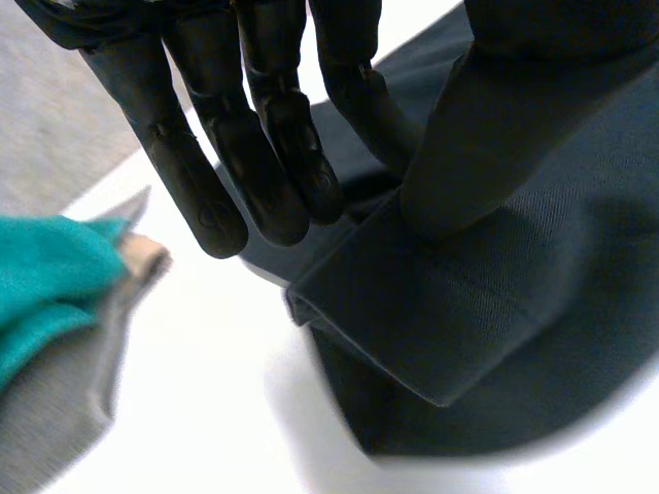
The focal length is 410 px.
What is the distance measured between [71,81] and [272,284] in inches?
20.31

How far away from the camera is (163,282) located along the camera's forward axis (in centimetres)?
34.2

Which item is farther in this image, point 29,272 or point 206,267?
point 206,267

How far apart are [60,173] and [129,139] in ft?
0.368

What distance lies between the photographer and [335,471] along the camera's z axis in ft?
0.601

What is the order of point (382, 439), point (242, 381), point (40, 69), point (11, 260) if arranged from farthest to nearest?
point (40, 69) → point (11, 260) → point (242, 381) → point (382, 439)

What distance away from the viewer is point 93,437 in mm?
254

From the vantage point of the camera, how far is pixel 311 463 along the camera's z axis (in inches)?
7.47

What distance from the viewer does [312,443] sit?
196 mm

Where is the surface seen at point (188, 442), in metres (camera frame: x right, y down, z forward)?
(-0.079, 0.108, 0.225)

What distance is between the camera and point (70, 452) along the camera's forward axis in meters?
0.252

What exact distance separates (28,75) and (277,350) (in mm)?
568

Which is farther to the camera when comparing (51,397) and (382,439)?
(51,397)

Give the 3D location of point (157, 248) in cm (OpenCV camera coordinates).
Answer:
(-14.8, -0.2, 34.4)

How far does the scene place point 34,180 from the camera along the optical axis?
0.586 m

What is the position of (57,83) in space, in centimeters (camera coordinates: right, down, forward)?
(-38.6, -23.6, 56.6)

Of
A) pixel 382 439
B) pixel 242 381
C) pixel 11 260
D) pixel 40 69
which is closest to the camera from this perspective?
pixel 382 439

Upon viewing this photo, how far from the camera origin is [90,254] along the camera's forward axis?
0.307 meters

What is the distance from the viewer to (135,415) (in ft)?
0.838

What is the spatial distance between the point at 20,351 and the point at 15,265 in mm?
65

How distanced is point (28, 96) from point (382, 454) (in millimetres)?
650

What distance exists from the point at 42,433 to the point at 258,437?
0.160m

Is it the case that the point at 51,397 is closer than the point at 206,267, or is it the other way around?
the point at 51,397
